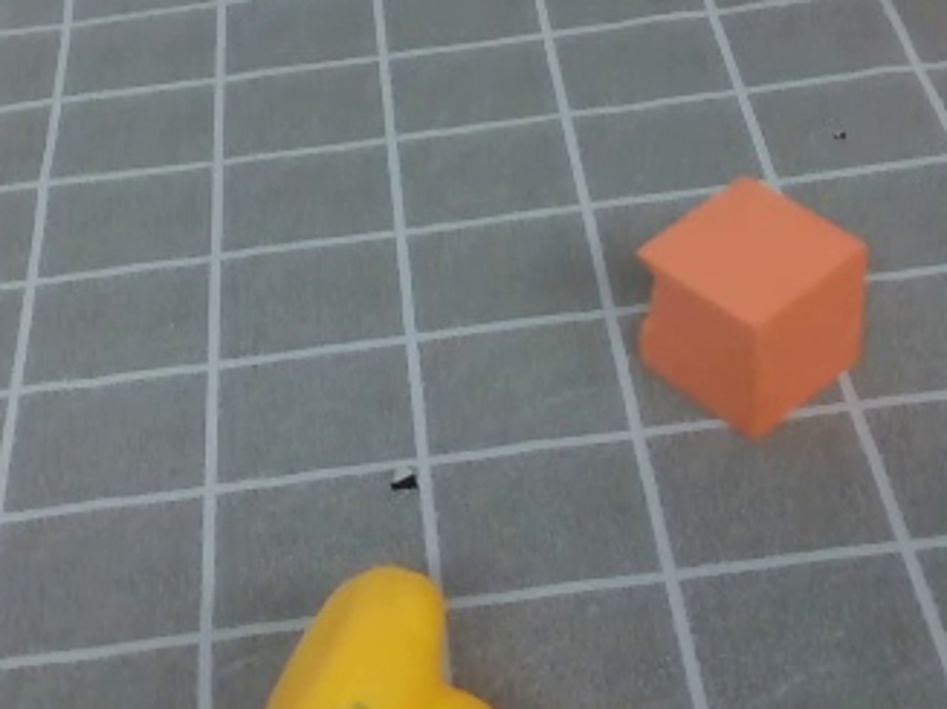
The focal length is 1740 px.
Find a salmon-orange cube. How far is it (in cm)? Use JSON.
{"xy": [757, 279], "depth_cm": 38.7}
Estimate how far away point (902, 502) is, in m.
0.390
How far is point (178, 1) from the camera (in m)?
0.562
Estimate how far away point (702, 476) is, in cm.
39.8
